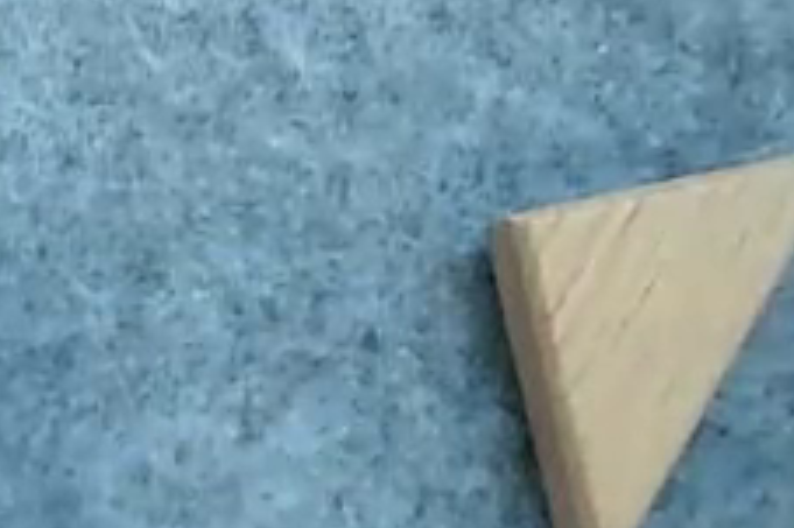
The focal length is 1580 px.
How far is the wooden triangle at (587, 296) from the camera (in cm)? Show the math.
Actual span: about 2.3 cm
Edge pixels: (493, 243), (721, 372)
Apparent span = sqrt((721 - 493)^2 + (372 - 243)^2) = 262 px
Distance from the camera = focal length * actual span / apparent span = 1580 * 2.3 / 262 = 13.9 cm
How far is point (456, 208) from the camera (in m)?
0.147
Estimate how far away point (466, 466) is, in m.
0.144
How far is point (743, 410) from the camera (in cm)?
15.0
